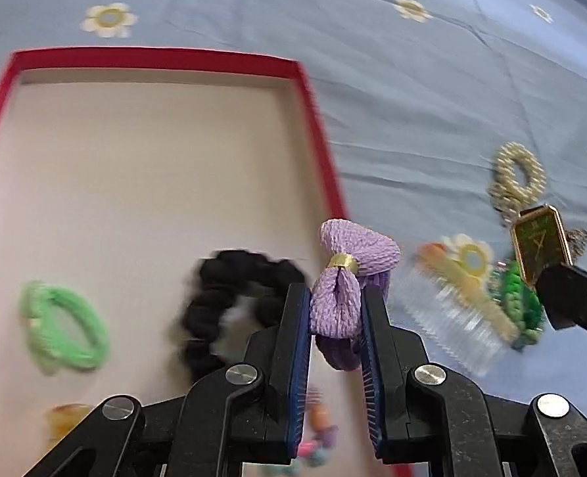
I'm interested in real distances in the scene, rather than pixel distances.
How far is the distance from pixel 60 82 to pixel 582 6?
997 mm

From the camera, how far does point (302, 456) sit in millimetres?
179

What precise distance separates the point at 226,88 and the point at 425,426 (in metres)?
0.257

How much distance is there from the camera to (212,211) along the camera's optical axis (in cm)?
22.9

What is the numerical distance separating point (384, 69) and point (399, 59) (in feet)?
0.092

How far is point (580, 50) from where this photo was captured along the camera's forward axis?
507 millimetres

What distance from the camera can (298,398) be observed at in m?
0.081

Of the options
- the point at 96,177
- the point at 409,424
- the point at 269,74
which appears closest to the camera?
the point at 409,424

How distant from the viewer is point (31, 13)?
25.3 cm

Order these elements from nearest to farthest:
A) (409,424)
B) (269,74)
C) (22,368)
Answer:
(409,424), (22,368), (269,74)

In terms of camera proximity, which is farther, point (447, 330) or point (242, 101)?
point (242, 101)

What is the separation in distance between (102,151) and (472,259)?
254 millimetres

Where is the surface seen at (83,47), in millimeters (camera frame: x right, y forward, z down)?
(-144, 223, -121)

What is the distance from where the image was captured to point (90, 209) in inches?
8.15

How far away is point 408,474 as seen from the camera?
6.42 inches

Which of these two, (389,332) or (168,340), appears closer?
(389,332)

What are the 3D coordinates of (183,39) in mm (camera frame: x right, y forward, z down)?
(-89, 282, -152)

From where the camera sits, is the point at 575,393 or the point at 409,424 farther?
the point at 575,393

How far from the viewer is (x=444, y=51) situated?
0.367 m

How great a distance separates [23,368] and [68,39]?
238 mm

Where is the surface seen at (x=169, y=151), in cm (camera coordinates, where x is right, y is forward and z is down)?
(-7.7, 23.8, -5.2)

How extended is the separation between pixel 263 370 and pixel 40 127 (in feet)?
0.737

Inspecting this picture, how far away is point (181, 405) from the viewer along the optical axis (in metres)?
0.080
